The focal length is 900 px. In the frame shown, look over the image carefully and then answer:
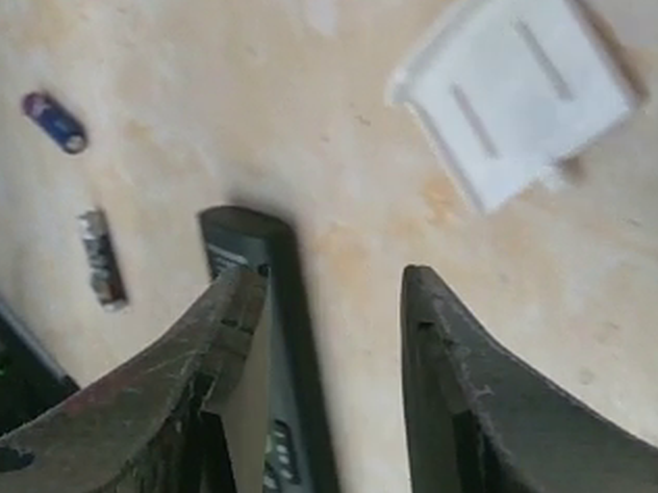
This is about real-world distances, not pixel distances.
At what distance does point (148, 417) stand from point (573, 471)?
0.039 meters

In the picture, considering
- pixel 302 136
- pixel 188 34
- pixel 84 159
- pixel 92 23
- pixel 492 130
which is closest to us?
pixel 492 130

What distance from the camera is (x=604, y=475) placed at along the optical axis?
69mm

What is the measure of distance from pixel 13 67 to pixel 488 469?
1.270 feet

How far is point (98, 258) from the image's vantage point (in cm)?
38.3

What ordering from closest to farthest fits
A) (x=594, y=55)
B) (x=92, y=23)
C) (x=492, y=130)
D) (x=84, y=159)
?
(x=594, y=55) → (x=492, y=130) → (x=92, y=23) → (x=84, y=159)

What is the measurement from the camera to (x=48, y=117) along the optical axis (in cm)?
37.3

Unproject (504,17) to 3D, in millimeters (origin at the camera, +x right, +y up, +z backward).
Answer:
(34, 44, -169)

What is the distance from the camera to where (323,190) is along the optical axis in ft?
0.788

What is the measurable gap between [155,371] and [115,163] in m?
0.262

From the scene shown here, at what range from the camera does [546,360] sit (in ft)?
0.636

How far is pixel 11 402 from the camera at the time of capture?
528 mm

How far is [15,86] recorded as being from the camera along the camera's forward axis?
1.365 ft

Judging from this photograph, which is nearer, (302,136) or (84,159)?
(302,136)

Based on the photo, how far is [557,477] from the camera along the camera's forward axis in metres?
0.068

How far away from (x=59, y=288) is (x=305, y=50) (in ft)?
0.909

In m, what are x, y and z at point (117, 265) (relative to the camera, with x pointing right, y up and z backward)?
(-0.089, -0.007, -0.384)

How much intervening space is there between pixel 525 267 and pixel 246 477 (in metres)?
0.094

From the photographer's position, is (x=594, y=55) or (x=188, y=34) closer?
(x=594, y=55)

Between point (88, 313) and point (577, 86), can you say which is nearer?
point (577, 86)

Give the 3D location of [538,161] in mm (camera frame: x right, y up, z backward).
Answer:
(41, 17, -176)

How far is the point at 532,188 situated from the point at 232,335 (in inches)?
3.55

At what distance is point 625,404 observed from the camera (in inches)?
7.09
